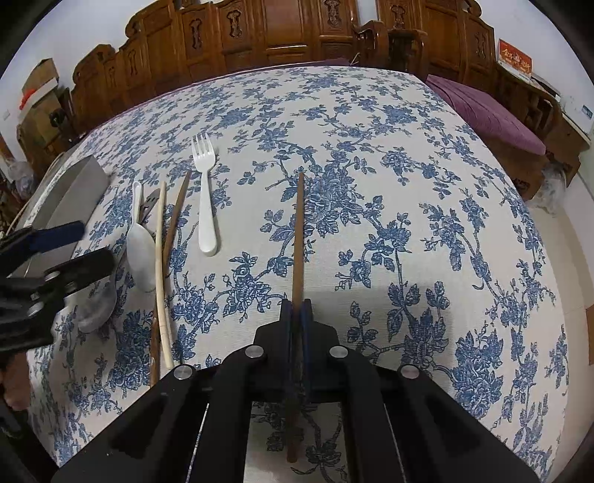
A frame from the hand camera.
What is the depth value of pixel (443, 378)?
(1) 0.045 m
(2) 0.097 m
(2)
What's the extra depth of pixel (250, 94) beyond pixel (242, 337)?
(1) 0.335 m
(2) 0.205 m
(2)
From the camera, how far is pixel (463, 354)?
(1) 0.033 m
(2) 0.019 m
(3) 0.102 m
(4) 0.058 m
(3)
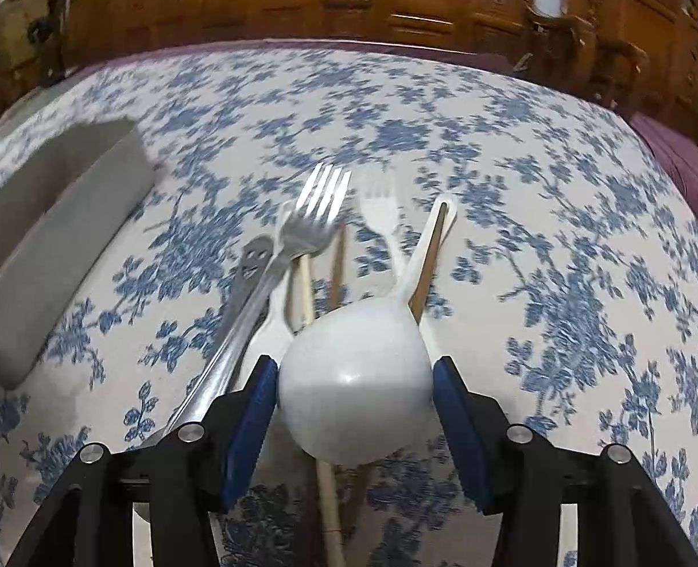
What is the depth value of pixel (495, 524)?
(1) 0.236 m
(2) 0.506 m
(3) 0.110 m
(3)
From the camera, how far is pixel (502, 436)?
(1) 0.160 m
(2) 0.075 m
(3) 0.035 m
(2)
